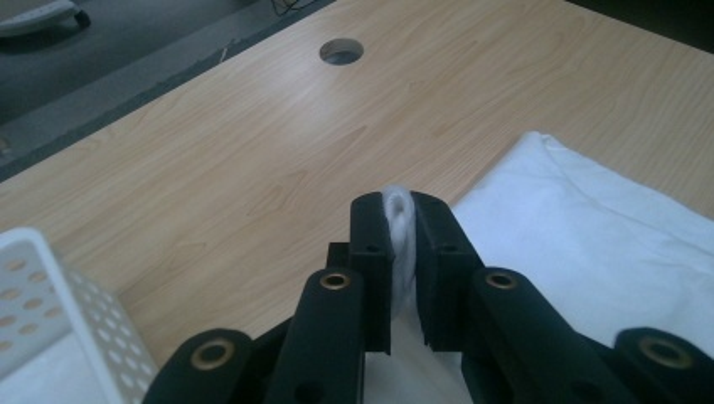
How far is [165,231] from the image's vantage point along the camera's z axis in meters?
0.29

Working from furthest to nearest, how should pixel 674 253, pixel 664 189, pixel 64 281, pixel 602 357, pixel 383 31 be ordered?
pixel 383 31 > pixel 664 189 > pixel 674 253 > pixel 64 281 > pixel 602 357

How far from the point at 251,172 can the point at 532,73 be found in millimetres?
293

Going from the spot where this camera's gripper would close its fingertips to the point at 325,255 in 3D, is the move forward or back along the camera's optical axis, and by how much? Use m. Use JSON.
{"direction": "forward", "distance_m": 0.155}

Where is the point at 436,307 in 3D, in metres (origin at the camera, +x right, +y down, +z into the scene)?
(0.017, 0.023, 0.078)

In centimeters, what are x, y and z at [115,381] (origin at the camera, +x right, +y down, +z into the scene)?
(-10.4, 7.8, 15.6)

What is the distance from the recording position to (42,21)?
1.44m

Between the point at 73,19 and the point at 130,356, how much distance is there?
77.98 inches

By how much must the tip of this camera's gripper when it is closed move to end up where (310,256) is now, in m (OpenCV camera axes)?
(-0.044, 0.034, 0.155)

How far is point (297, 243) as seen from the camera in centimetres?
27.4

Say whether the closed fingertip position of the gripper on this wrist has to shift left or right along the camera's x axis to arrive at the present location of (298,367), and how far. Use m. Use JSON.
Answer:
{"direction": "left", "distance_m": 0.019}

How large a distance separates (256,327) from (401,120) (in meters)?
0.22

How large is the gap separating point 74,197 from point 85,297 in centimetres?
15.2

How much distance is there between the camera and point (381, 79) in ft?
1.22

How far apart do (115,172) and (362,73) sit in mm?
253

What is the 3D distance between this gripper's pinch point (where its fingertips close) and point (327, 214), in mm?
178

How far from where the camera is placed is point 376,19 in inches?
17.13

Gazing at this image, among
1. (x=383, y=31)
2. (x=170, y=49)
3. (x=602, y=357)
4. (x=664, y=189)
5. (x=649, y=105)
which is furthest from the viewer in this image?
(x=170, y=49)

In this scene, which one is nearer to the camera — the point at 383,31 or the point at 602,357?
the point at 602,357

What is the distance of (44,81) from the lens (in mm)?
1357

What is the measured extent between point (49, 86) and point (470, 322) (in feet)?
5.82

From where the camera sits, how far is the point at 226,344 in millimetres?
59

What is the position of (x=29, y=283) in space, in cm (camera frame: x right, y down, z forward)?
(-18.8, 4.8, 20.9)

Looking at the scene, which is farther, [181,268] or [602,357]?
[181,268]

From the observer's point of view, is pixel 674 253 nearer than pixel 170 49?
Yes

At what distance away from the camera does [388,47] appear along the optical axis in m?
0.40

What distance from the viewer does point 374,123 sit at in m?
0.34
